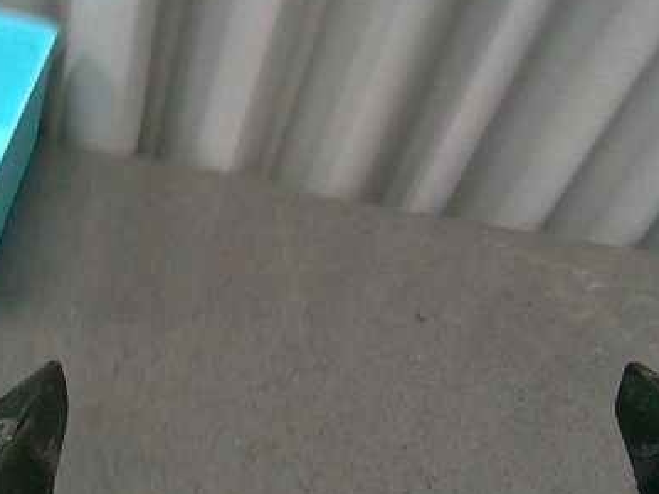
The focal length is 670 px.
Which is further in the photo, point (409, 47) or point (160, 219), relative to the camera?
point (409, 47)

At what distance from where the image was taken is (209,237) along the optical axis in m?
0.521

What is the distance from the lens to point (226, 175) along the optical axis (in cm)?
59.9

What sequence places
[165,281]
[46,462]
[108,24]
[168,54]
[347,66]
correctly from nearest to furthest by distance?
[46,462] < [165,281] < [108,24] < [168,54] < [347,66]

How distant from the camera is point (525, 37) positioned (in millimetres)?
555

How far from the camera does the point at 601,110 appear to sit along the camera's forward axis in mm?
616

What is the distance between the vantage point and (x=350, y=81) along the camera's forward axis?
594 mm

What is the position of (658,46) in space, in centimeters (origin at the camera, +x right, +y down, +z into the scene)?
(28.4, -17.5, 59.7)

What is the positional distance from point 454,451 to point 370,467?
64mm

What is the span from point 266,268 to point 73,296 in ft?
0.488

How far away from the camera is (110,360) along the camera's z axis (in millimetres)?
398

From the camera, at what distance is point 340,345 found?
0.475 metres

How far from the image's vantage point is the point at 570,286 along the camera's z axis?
64.0 centimetres

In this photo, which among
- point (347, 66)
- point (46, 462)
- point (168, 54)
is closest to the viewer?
point (46, 462)

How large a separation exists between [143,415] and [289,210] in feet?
0.838

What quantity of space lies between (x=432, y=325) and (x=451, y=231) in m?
0.150

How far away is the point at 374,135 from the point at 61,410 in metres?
0.535

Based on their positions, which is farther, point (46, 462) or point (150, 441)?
point (150, 441)

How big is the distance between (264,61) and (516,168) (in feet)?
0.906

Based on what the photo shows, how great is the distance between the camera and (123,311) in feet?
1.413

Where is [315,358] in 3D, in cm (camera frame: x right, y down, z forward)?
(-1.0, 7.5, 45.7)

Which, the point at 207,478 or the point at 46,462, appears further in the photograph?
the point at 207,478

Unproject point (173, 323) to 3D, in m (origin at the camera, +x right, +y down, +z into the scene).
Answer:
(-0.103, 0.051, 0.438)
